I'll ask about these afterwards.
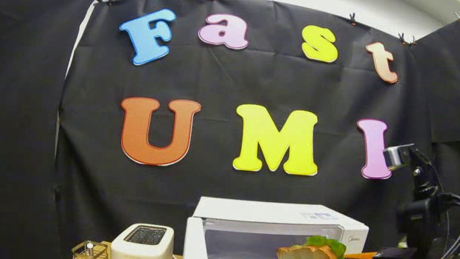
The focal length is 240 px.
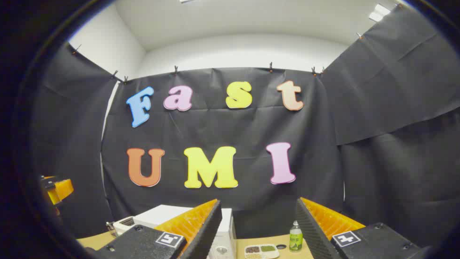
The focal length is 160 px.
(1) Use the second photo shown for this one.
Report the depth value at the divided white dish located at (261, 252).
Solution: Roughly 0.48 m.
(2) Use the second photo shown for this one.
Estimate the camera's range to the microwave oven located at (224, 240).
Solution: The camera is 0.43 m from the microwave oven located at (224, 240).
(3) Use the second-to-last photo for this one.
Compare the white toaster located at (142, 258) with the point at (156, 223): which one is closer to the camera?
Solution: The white toaster located at (142, 258) is closest.
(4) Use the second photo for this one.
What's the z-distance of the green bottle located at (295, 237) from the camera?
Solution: About 0.45 m from the camera.
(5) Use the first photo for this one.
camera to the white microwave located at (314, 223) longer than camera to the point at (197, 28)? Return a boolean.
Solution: false
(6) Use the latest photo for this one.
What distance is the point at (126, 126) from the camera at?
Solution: About 1.03 m from the camera.
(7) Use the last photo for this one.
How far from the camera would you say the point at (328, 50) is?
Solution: The point at (328, 50) sits about 1.56 m away.
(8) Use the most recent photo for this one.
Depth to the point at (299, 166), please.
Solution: Depth: 0.91 m.
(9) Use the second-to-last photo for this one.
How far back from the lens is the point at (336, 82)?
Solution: Estimated at 1.00 m.
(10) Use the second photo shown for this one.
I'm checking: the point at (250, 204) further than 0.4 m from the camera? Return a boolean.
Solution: true
